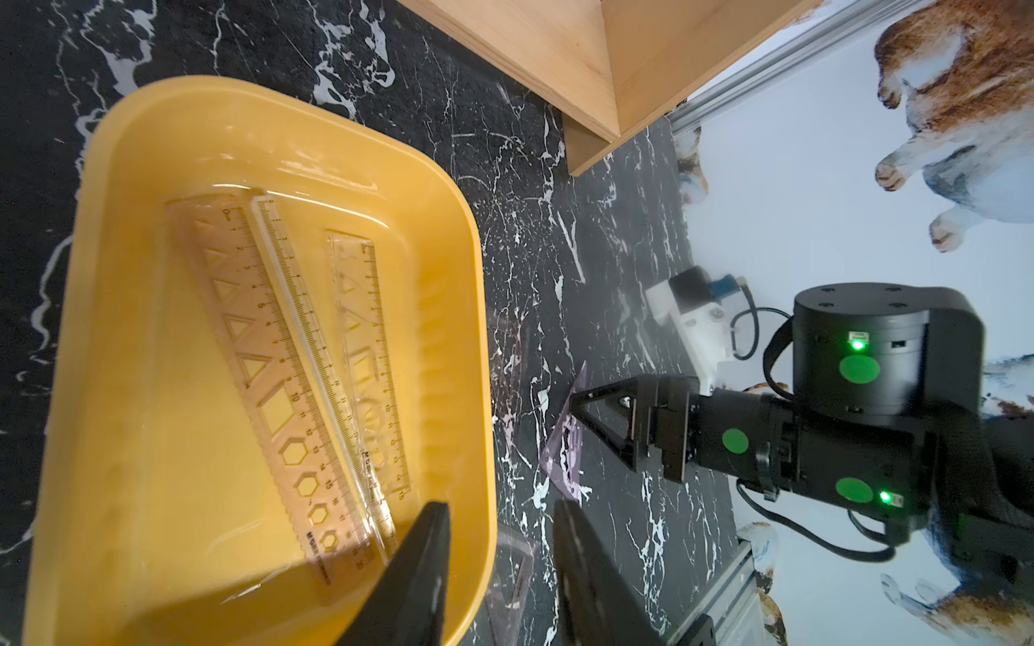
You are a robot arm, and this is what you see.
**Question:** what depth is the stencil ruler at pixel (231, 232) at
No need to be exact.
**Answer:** 8 inches

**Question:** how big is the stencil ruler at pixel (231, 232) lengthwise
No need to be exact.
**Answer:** 8 inches

